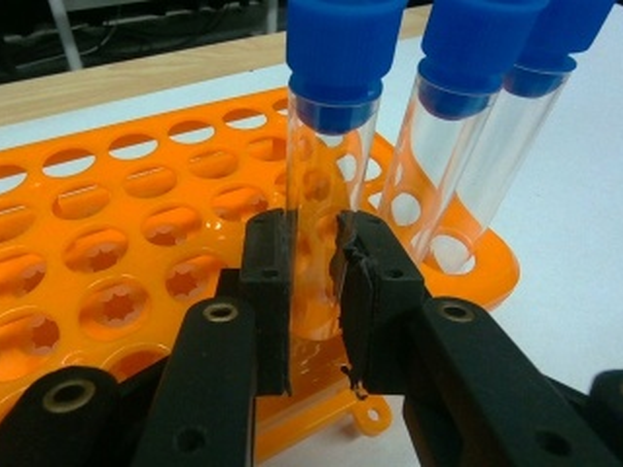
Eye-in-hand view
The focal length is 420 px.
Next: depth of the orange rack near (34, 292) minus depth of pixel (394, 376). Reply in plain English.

In this image, the orange rack near (34, 292) is behind pixel (394, 376) by roughly 21 millimeters.

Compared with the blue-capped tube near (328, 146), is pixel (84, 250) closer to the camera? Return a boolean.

False

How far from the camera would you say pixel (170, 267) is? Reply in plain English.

Looking through the camera, pixel (170, 267) is about 113 millimeters away.

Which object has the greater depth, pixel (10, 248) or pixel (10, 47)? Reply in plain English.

Seen from the camera, of pixel (10, 248) and pixel (10, 47) the further one is pixel (10, 47).

